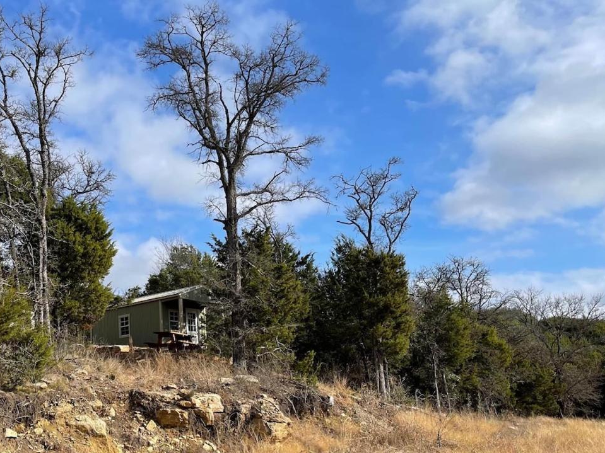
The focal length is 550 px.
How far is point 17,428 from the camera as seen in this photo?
975cm

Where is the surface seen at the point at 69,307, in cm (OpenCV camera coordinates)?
(-815, 283, 1940)

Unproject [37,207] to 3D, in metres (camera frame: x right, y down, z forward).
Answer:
(-8.57, -0.61, 17.92)

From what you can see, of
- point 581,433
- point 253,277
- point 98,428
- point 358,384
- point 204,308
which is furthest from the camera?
point 204,308

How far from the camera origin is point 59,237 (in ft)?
64.9

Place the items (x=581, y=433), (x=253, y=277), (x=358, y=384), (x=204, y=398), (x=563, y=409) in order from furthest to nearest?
(x=563, y=409) → (x=358, y=384) → (x=253, y=277) → (x=581, y=433) → (x=204, y=398)

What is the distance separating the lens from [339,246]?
27773 mm

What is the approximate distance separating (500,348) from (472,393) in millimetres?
3430

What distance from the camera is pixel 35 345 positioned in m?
10.9

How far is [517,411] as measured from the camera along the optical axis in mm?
30580

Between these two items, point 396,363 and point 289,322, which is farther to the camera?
point 396,363

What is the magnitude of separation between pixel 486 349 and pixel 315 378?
685 inches

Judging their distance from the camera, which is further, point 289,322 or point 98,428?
point 289,322

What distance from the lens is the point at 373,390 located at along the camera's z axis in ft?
59.2

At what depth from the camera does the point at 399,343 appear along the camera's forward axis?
2168 cm

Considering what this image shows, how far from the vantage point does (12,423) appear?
9.81m

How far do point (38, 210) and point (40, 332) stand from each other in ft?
23.7

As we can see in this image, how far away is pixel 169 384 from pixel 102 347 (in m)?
5.56

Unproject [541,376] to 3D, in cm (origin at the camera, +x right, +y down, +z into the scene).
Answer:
(1404, 882, 3211)

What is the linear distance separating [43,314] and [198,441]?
24.5 ft

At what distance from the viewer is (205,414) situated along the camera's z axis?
1204cm

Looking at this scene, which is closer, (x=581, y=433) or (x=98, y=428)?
(x=98, y=428)

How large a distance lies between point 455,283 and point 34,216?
95.2 feet
